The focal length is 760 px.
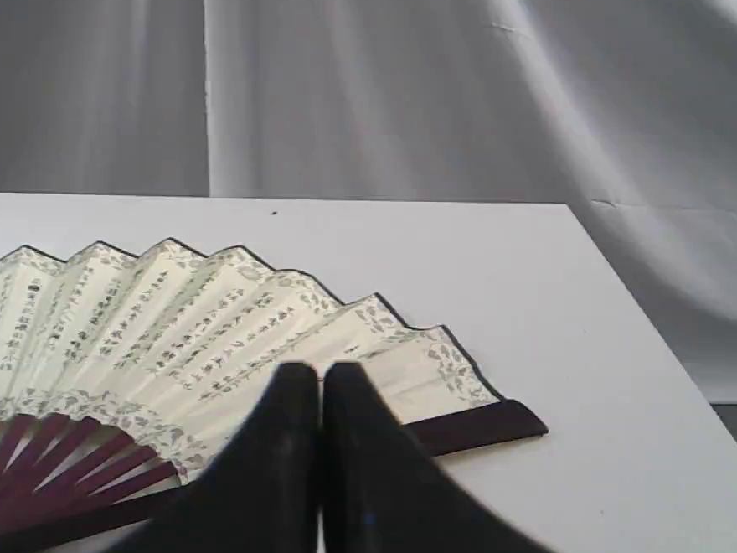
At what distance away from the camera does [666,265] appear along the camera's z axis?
161.5 cm

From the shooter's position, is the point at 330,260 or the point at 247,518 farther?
the point at 330,260

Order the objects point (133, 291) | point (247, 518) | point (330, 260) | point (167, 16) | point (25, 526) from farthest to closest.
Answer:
point (167, 16), point (330, 260), point (133, 291), point (25, 526), point (247, 518)

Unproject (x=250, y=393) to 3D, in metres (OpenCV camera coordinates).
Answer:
(-0.066, 0.066, 0.428)

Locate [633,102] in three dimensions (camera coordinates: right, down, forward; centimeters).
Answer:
(49.4, -32.6, 145.4)

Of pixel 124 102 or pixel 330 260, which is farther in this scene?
pixel 124 102

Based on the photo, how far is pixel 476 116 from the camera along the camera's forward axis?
1.43m

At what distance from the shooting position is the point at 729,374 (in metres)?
1.75

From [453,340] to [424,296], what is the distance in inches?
2.88

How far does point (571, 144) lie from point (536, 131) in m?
0.07

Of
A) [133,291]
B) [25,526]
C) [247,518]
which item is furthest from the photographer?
[133,291]

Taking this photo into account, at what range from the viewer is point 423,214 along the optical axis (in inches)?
26.55

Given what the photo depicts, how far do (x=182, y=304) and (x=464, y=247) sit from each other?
237 mm

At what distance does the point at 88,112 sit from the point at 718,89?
1.18 metres

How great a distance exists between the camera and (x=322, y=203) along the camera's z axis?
2.254ft

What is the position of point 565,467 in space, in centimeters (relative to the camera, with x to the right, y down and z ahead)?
(10.1, 9.8, 40.9)

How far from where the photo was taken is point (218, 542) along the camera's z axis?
6.7cm

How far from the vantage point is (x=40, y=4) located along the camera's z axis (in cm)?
131.6

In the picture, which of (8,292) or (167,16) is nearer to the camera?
(8,292)

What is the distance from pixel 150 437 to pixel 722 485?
0.29 metres

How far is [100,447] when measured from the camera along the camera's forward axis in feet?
1.25

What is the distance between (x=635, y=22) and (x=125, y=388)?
1.26 m

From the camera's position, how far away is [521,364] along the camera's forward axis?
48.6 cm
